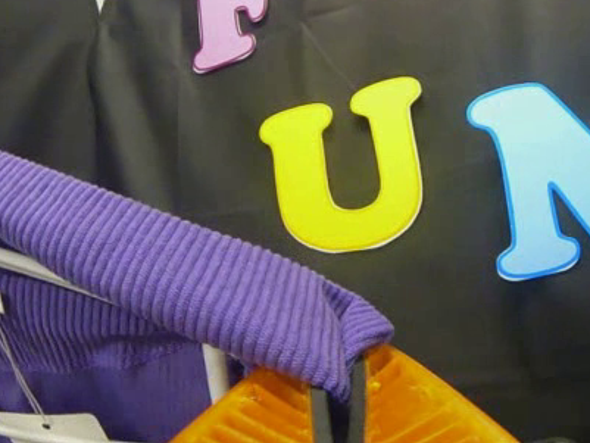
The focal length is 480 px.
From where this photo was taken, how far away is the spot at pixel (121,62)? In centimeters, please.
108.0 cm

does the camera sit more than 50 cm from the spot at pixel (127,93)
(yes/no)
Yes

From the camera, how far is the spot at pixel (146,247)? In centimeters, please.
13.1 cm

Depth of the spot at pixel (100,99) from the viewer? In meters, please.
1.105 m

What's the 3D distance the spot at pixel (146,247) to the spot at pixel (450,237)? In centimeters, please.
61.7 cm

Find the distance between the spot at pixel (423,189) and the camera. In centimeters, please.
71.0 cm

